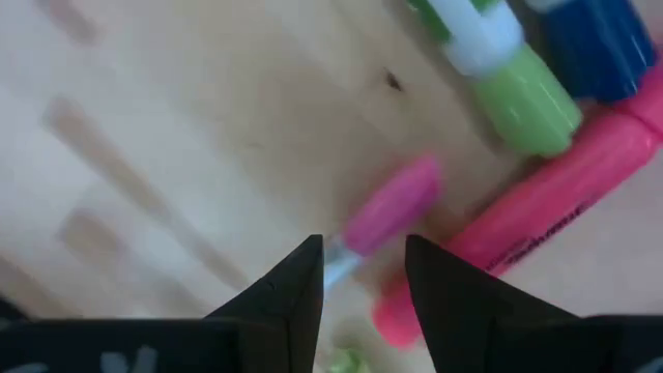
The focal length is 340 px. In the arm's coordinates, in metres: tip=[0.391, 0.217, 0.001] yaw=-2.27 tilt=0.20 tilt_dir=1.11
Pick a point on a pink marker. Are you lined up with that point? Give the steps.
Pink marker: pixel (394, 203)
Spot straight below the gripper: (365, 240)
Gap right in the picture ≈ 0.008 m
Gap up in the picture ≈ 0.013 m
Picture right, in the arm's axes = (cos(yaw), sin(yaw)) = (cos(-2.27), sin(-2.27)) = (-0.644, -0.765)
Picture up, in the arm's axes = (-sin(yaw), cos(yaw)) = (0.765, -0.644)
Move = gap right × picture right + gap up × picture up = 0.008 × (-0.644, -0.765) + 0.013 × (0.765, -0.644) = (0.005, -0.014) m
New position = tip + move = (0.391, 0.217) + (0.005, -0.014) = (0.396, 0.203) m
Length of the move = √(0.005² + (-0.014)²) = 0.015 m
Lined up (within 0.02 m)? 0.015 < 0.02, so yes
